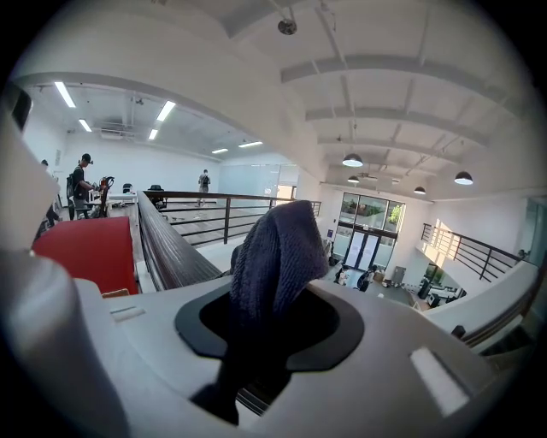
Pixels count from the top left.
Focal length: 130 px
(1) Need to know if the spot at (210, 106) is further from the camera than the spot at (382, 286). Reply YES or NO.
Solution: NO
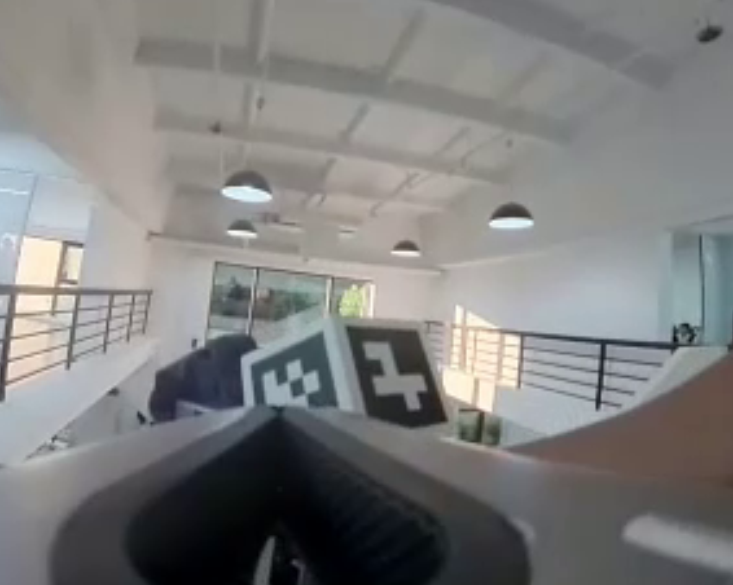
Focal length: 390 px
(2) Need to know if the spot at (172, 280) is further from the camera than the spot at (180, 60). Reply YES or NO.
Solution: YES
